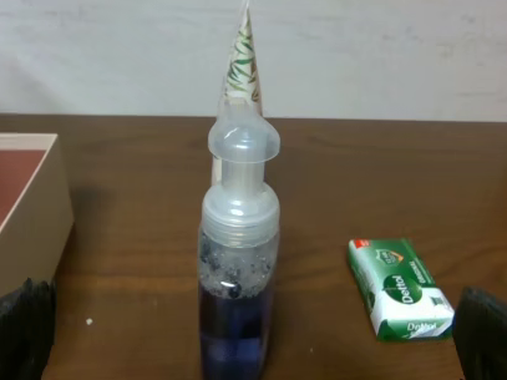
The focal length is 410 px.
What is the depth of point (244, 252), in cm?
19.1
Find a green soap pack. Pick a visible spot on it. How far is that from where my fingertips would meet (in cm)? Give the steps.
Where the fingertips would meet: pixel (252, 317), depth ~ 9.5 cm
Green soap pack: pixel (410, 309), depth ~ 28.1 cm
Forward = object depth - fingertip depth = 28.1 - 9.5 = 18.6 cm
Right of the fingertips ~ 11.0 cm
Down from the fingertips ~ 6.4 cm
Straight-line distance = sqrt(forward**2 + right**2 + down**2) = sqrt(18.6**2 + 11.0**2 + 6.4**2) = 22.5 cm
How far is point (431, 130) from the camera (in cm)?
62.6
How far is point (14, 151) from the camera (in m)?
0.327
